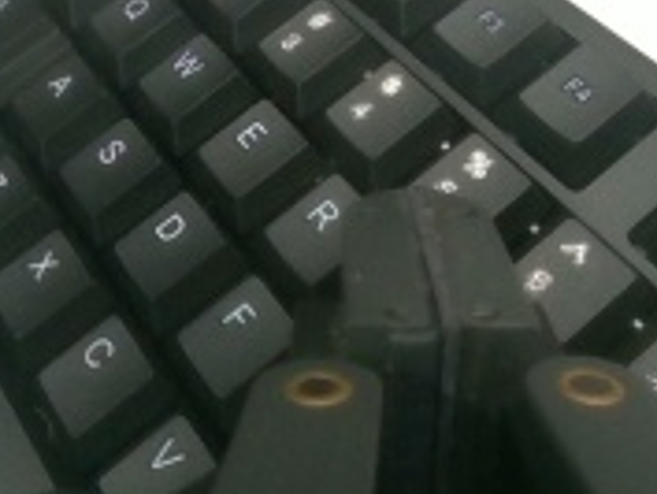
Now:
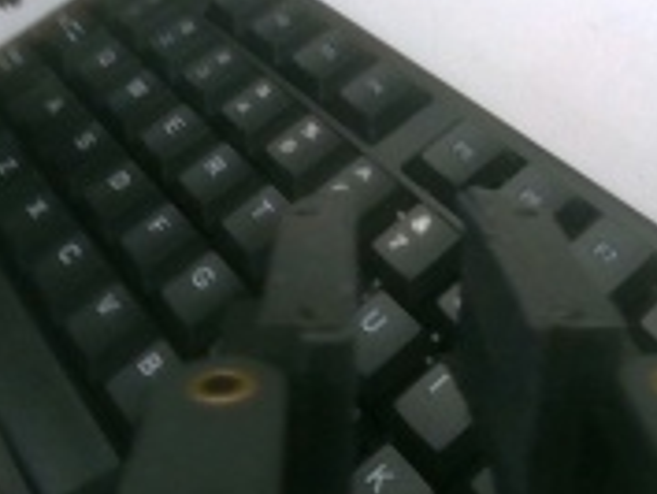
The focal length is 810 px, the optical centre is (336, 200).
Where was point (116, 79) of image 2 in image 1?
[153, 46]
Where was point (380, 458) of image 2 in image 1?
out of view
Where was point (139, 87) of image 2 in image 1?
[189, 61]
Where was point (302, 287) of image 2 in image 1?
on the gripper
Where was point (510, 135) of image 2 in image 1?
out of view
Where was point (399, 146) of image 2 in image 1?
[616, 197]
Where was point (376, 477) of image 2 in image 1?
out of view
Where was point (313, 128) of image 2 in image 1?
[478, 158]
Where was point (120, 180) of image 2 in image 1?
[170, 224]
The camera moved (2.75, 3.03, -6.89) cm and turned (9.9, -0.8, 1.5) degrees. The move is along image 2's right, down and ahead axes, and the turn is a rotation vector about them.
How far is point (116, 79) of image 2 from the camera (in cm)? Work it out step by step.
Same point in image 1: (153, 46)
Lens distortion: small
Corrected for the turn = (153, 46) rotated by (-9.9, 0.8, -1.5) degrees = (166, 193)
Parallax in y = 193 - 79 = 114 px
Pixels from centre = 193 - 200 = -7 px
Depth = (focal length * move down - pixels from centre * move ahead) / parallax = (810 * 3.03 - (-7) * (-6.89)) / 114 = (2454.3 - 48.23) / 114 = 2406.07 / 114 = 21.1 cm
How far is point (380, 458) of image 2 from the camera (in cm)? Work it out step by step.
Same point in image 1: out of view, so can't triangulate
Estimated depth ~ 13.6 cm
